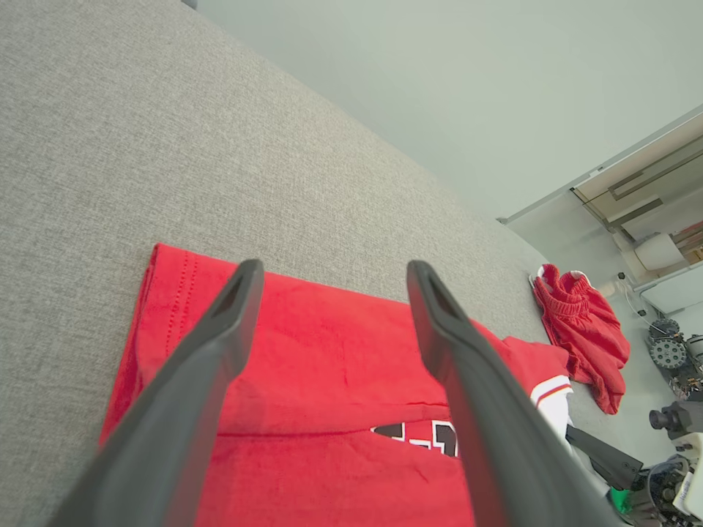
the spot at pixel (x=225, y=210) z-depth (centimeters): 20.5
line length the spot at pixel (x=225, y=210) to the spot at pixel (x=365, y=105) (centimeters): 60.2
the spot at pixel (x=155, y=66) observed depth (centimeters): 22.3
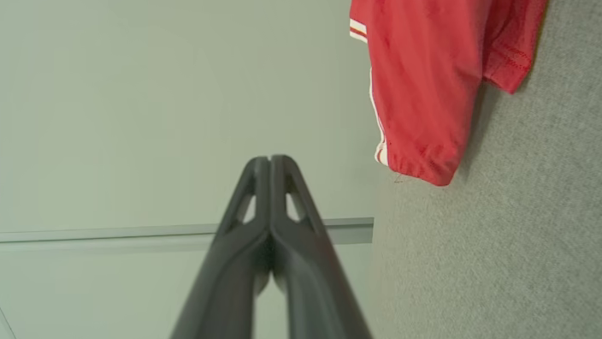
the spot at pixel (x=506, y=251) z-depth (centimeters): 21.7
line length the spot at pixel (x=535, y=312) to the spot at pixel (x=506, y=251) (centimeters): 2.9
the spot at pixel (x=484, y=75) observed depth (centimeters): 20.3
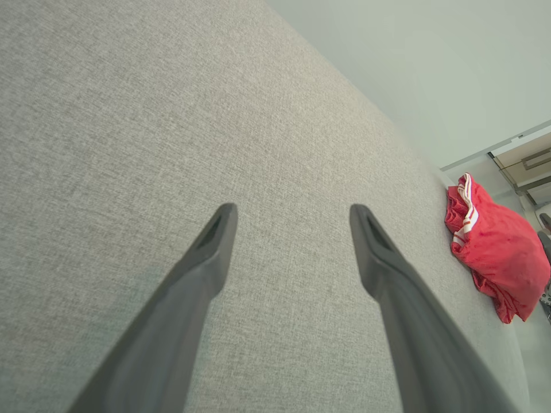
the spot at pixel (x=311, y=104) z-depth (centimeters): 27.7
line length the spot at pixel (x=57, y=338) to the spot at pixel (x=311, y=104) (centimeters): 25.9
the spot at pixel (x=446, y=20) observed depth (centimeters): 57.9
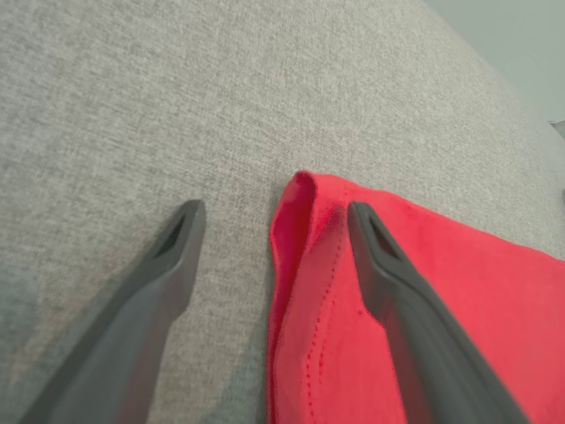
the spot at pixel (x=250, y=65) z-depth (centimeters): 12.0
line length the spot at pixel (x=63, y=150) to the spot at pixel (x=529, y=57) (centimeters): 82.3
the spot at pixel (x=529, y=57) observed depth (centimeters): 65.8
